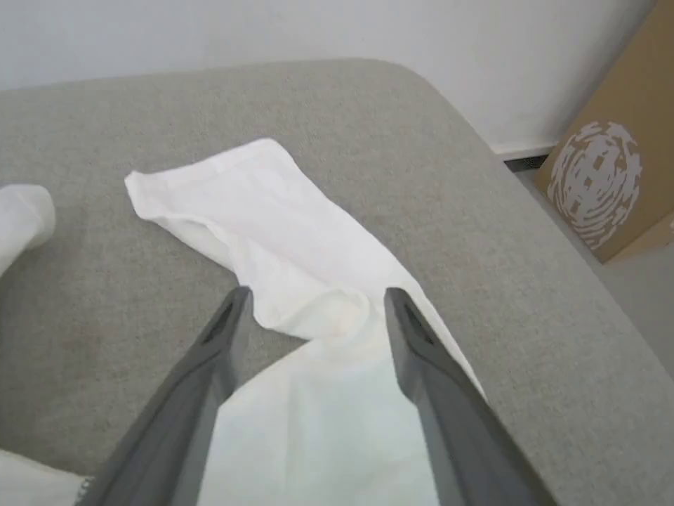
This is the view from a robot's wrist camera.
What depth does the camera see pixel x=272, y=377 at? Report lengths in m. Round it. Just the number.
0.15
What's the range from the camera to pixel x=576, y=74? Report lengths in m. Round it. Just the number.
0.66
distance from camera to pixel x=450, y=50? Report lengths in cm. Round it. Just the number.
55
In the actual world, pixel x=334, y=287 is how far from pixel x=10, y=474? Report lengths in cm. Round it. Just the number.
14
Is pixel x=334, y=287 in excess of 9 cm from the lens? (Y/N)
Y
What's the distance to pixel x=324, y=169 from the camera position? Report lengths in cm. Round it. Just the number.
26
